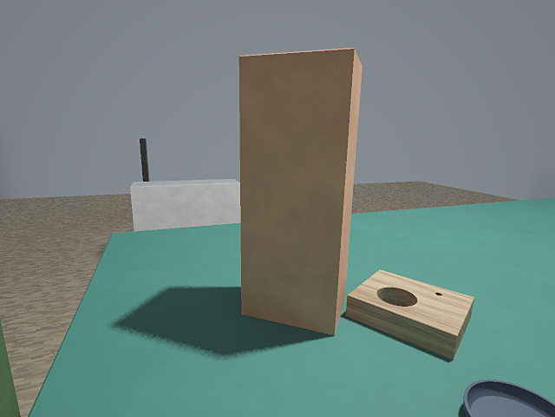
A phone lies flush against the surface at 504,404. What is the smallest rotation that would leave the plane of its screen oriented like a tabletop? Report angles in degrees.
0
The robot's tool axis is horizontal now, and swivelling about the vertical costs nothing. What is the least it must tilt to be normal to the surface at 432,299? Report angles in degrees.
88
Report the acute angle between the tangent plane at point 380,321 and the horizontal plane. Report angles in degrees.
90
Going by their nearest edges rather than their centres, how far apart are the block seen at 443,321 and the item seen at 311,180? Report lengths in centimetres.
0.5
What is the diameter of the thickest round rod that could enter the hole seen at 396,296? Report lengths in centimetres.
3.9
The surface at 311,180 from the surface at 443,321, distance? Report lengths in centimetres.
17.0
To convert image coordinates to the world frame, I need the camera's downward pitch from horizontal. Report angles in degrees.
13
